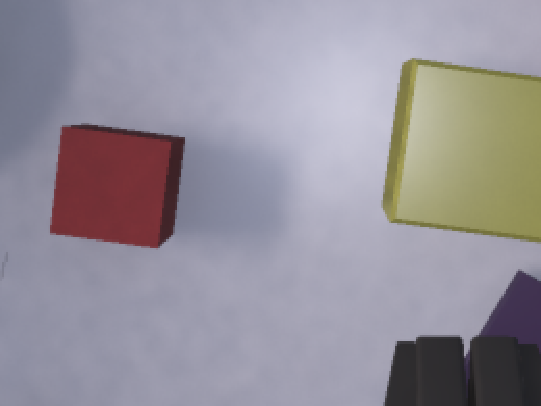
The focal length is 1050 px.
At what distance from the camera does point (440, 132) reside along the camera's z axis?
0.712 feet

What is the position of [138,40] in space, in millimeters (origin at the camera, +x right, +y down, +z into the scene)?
(-31, -39, 253)

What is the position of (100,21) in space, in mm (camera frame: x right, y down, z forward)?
(-40, -43, 253)

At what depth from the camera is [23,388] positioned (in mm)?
263

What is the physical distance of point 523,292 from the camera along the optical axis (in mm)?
248

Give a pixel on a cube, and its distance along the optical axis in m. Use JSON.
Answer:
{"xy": [477, 150], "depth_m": 0.217}

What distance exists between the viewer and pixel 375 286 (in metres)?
0.26

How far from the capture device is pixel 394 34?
0.820 ft

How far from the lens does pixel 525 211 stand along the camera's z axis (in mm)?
218

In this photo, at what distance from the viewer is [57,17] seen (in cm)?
25.4

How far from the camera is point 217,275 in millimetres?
258

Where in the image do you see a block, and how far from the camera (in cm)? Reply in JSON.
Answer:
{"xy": [117, 186], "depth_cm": 23.3}
